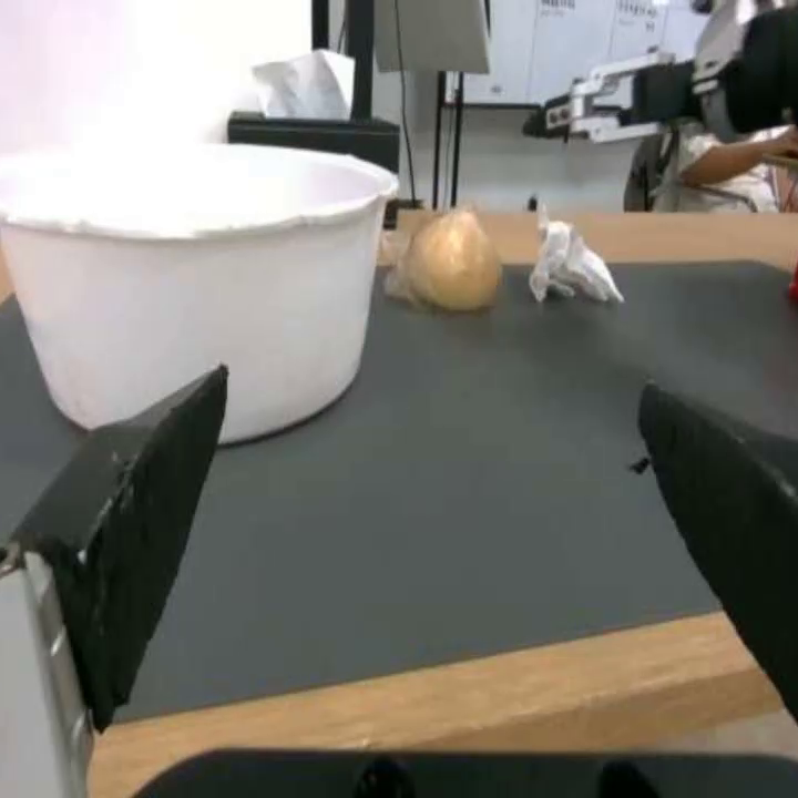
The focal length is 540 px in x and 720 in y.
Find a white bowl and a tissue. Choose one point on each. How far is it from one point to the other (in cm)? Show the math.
White bowl: at (163, 267), depth ≈ 23.7 cm
Tissue: at (307, 87), depth ≈ 64.7 cm
Gap across the image ≈ 24.2 cm
Depth gap = 64.7 − 23.7 = 41.0 cm
Straight-line distance = √(gap across the image² + depth gap²) = √(24.2² + 41.0²) = 47.6 cm
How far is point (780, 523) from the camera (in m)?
0.085
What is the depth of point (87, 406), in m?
0.282
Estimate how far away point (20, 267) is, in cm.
25.8
